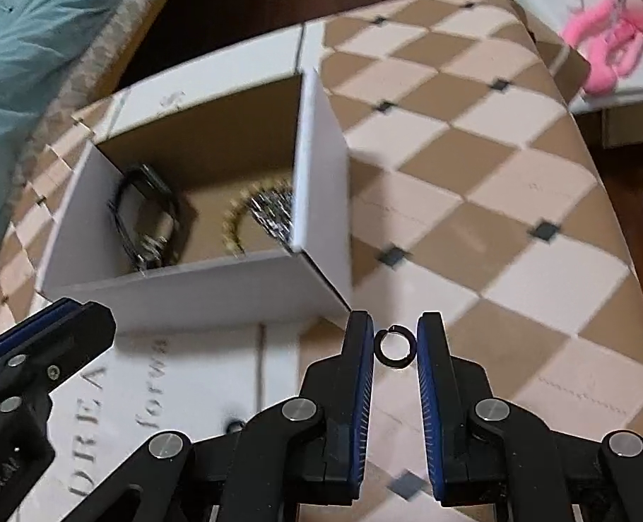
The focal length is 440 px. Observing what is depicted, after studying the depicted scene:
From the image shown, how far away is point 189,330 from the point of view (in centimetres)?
25.7

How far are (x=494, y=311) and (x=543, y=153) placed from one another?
0.104 meters

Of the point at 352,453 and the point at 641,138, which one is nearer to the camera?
the point at 352,453

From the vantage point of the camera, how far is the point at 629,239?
581 mm

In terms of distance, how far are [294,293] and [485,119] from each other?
165 mm

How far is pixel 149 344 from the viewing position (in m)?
0.266

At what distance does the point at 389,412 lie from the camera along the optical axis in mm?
196

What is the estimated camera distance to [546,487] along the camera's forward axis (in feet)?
0.172

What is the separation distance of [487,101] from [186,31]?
1628mm

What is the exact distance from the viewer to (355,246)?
245 millimetres

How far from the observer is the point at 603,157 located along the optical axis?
659mm

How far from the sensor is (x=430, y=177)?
9.79 inches

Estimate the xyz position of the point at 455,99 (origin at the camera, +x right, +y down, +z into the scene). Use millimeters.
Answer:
(89, -109, 271)

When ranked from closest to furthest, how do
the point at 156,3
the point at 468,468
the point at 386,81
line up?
the point at 468,468 → the point at 386,81 → the point at 156,3

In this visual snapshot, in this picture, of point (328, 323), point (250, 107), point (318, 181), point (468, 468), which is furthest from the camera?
point (250, 107)

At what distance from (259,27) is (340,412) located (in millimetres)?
1491

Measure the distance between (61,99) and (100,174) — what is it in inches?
16.84

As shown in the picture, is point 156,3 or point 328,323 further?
point 156,3

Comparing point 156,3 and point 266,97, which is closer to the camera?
point 266,97

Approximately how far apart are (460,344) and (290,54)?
29.8 centimetres

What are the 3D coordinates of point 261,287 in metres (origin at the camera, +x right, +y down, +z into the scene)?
(-0.028, 0.013, 0.200)

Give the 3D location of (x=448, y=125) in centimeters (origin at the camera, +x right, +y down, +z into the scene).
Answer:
(8.1, -8.7, 26.3)

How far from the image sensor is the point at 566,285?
19.0 cm
